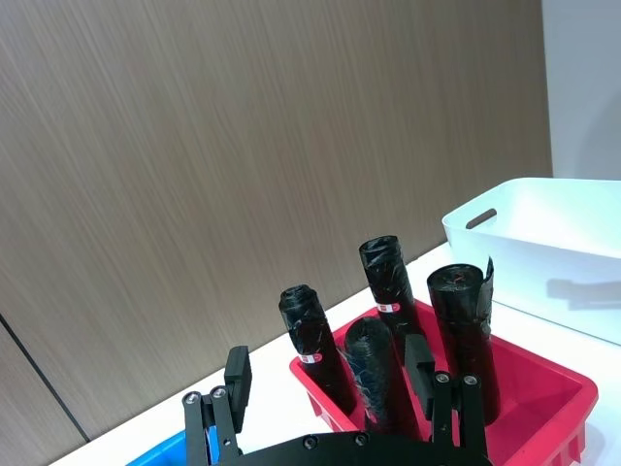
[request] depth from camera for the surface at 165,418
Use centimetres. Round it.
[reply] 52 centimetres from the camera.
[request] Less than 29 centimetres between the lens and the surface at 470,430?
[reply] yes
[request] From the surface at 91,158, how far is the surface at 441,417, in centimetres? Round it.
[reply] They're about 47 centimetres apart.
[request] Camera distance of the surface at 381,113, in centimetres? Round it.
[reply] About 63 centimetres.
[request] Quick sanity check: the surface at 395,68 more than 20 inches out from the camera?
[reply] yes
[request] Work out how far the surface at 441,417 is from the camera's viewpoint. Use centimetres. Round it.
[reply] 15 centimetres, roughly.
